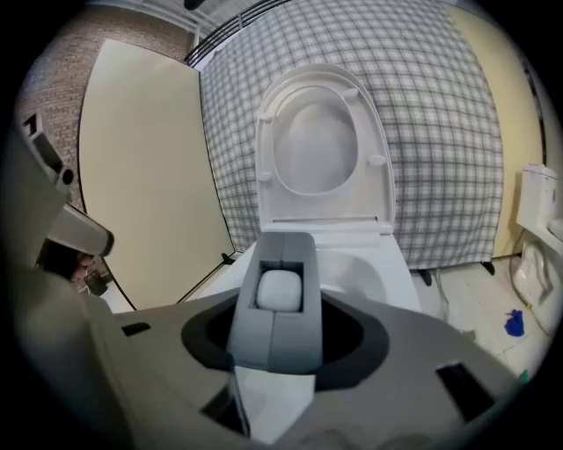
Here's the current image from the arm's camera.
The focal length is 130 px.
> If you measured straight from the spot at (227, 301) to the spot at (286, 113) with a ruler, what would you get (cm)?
49.3 cm.
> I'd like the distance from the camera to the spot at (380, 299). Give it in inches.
6.3 in.
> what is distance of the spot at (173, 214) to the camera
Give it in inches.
28.3 in.
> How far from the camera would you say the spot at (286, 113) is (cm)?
35.5 cm.
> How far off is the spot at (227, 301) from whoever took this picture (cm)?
7.2 cm.
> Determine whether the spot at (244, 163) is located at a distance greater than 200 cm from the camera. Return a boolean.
False
